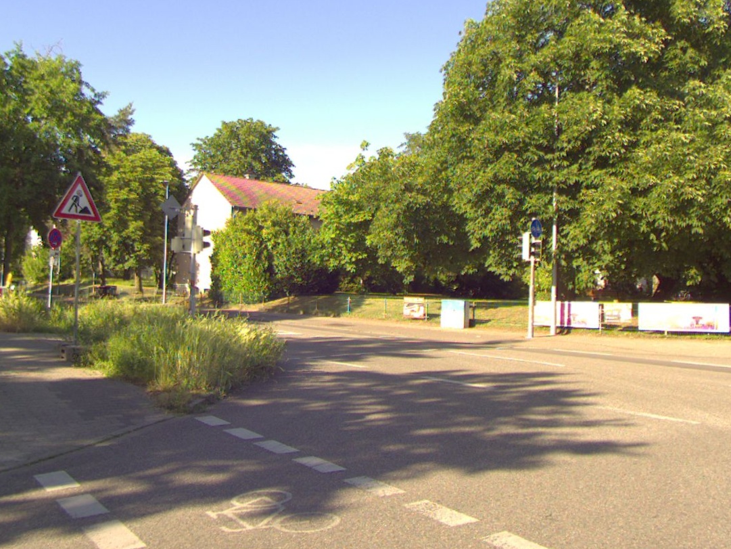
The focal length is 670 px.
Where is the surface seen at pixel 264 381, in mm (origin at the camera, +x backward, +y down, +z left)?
(-9759, 1518, 1517)

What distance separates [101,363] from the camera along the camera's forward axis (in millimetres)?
9297

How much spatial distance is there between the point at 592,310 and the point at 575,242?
2347mm

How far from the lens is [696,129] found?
831 inches

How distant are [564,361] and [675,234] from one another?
30.8 feet

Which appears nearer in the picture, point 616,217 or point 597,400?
point 597,400

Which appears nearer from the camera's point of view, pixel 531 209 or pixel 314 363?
pixel 314 363

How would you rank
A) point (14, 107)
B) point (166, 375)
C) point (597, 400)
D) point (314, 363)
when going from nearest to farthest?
1. point (166, 375)
2. point (597, 400)
3. point (314, 363)
4. point (14, 107)

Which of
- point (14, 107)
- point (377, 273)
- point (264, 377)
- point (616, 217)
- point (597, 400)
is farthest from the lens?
point (377, 273)

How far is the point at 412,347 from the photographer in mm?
15509

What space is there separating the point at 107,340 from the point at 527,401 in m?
5.94

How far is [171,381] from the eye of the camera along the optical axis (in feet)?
27.8

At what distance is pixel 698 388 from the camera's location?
423 inches

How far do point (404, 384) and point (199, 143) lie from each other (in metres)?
70.9

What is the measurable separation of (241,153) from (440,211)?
4729 cm

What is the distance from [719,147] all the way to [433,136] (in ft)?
29.8

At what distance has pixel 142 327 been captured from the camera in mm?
9969

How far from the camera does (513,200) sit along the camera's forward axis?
24.3m

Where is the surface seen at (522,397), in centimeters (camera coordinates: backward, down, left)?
(-931, 158, -205)

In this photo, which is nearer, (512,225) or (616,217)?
(616,217)

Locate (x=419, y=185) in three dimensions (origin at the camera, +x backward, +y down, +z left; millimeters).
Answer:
(-29841, -3747, -2264)

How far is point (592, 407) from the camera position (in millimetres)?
8679

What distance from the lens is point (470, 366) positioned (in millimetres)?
12515
